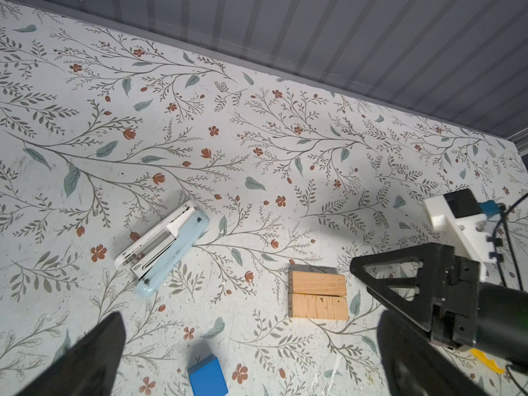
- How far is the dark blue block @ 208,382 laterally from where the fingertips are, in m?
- left: 0.038 meters
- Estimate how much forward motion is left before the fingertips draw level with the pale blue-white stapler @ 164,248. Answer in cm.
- 15.8 centimeters
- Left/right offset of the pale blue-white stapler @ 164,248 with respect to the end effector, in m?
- left: 0.092 meters
